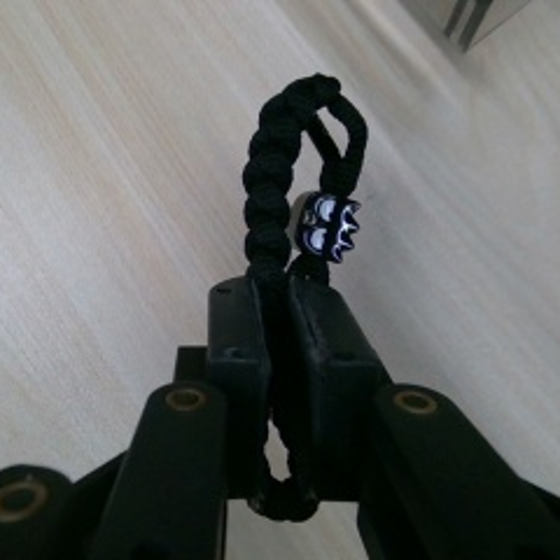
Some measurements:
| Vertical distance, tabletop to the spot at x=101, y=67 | 0.0 cm |
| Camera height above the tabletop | 15.2 cm |
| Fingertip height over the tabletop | 4.0 cm |
